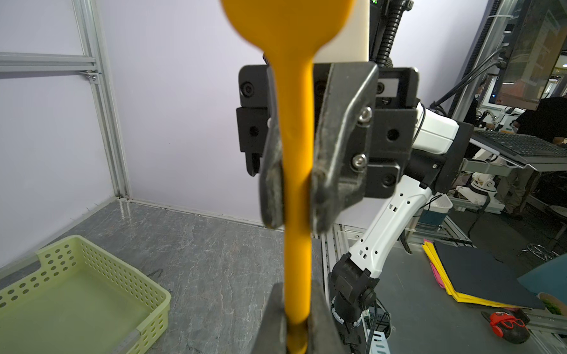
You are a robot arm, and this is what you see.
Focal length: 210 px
**Question:** Let me know the depth of the spot at pixel (490, 277).
A: 87.4 centimetres
B: 59.7 centimetres
C: 40.8 centimetres
**Answer:** B: 59.7 centimetres

**Question:** What's the distance to the spot at pixel (152, 335) from the camera position?
A: 63.5 centimetres
B: 102.9 centimetres
C: 24.2 centimetres
D: 39.2 centimetres
**Answer:** D: 39.2 centimetres

**Question:** Along the viewing direction, how far away is the spot at pixel (162, 207)?
A: 40.6 centimetres
B: 21.8 centimetres
C: 75.4 centimetres
**Answer:** C: 75.4 centimetres

